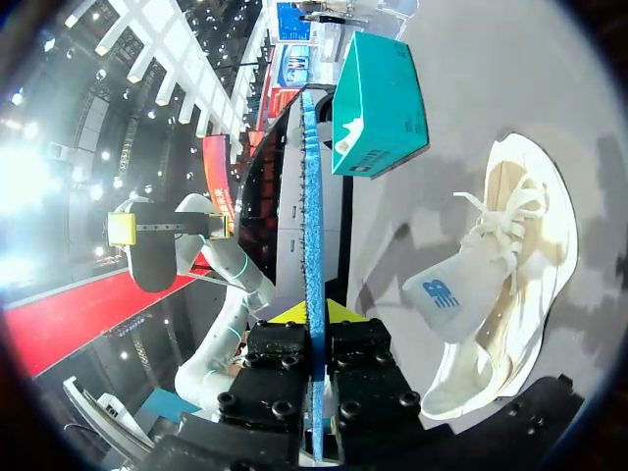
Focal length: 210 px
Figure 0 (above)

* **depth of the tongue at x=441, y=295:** 0.11 m
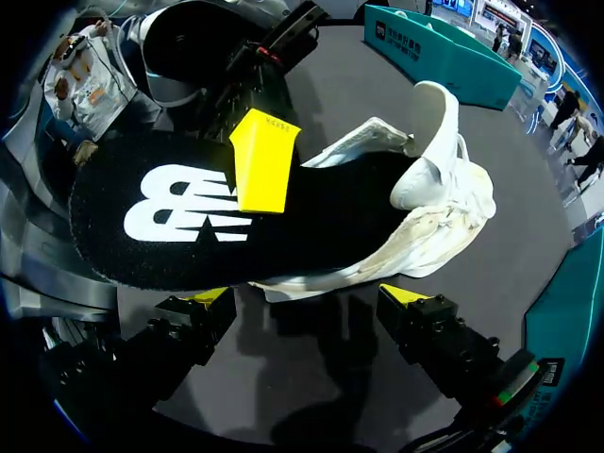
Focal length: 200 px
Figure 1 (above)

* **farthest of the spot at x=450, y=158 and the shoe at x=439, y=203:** the shoe at x=439, y=203
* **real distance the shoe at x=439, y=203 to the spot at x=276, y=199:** 0.09 m
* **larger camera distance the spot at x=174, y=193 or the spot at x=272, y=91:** the spot at x=272, y=91
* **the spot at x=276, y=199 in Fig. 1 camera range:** 0.08 m
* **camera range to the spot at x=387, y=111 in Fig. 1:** 0.27 m
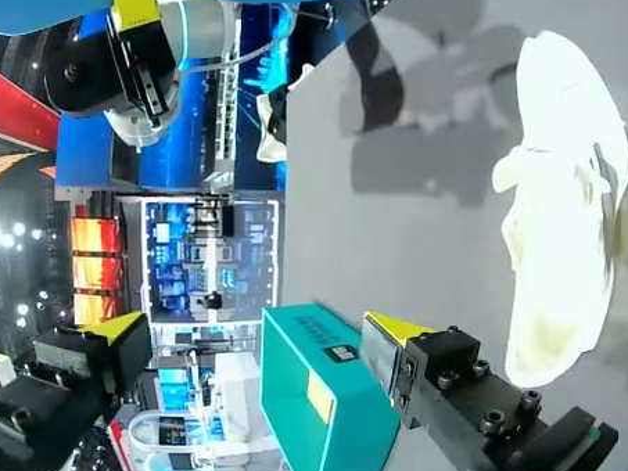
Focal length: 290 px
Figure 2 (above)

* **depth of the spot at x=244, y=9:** 2.06 m
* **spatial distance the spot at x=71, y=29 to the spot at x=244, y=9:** 4.74 m
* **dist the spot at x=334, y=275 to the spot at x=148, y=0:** 0.60 m
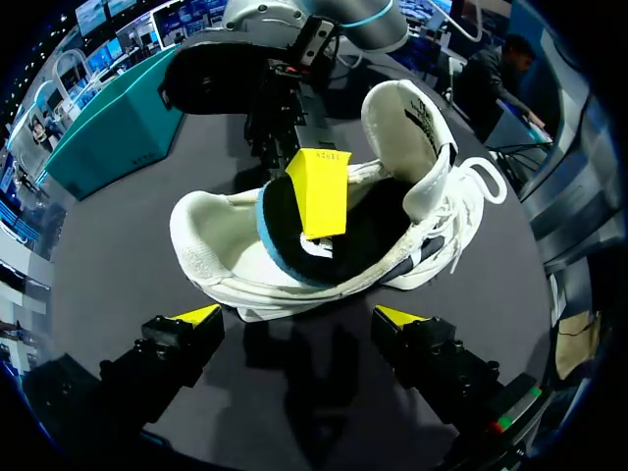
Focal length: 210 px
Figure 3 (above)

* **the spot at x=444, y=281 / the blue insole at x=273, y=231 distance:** 0.19 m
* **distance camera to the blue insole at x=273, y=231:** 0.09 m
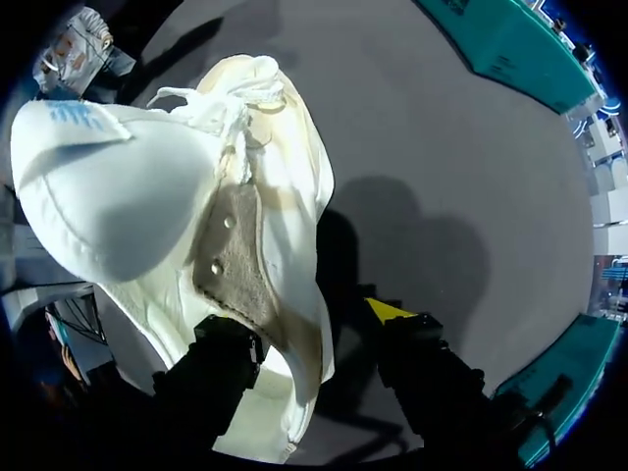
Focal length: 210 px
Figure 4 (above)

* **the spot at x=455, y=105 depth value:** 0.16 m
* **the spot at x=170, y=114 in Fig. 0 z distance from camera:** 3.99 m
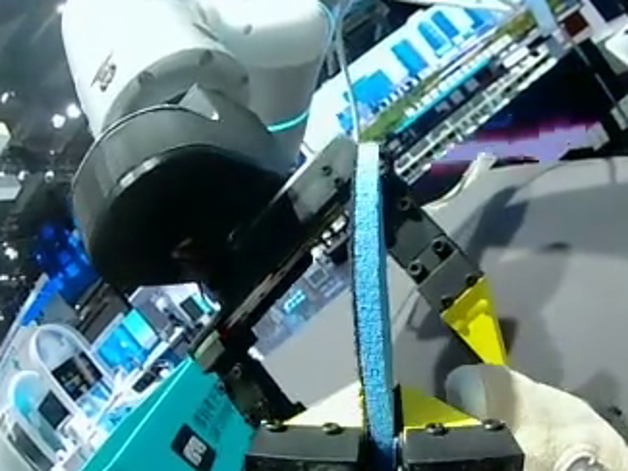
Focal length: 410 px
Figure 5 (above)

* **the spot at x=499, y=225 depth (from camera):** 0.52 m
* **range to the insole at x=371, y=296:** 0.10 m
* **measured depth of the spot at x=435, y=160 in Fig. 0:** 0.33 m
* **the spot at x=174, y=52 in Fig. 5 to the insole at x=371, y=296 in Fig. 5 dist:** 0.17 m
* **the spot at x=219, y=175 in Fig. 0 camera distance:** 5.63 m
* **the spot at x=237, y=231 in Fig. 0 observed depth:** 2.58 m
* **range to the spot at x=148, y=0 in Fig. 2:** 0.10 m
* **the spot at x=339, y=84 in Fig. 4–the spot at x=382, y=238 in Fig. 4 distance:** 0.15 m
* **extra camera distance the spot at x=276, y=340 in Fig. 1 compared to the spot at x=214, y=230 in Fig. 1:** 0.11 m
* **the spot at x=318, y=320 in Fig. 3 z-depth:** 0.17 m
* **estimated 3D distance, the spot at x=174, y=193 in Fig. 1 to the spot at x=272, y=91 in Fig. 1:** 0.06 m
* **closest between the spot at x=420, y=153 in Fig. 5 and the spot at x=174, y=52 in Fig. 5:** the spot at x=174, y=52 in Fig. 5
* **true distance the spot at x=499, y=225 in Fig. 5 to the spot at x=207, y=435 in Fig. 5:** 0.48 m
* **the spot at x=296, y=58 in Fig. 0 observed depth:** 5.35 m
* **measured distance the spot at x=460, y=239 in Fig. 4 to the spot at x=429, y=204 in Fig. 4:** 0.04 m
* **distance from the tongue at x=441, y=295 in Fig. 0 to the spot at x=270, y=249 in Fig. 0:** 2.70 m
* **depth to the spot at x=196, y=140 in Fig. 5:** 0.13 m
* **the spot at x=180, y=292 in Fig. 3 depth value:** 0.18 m
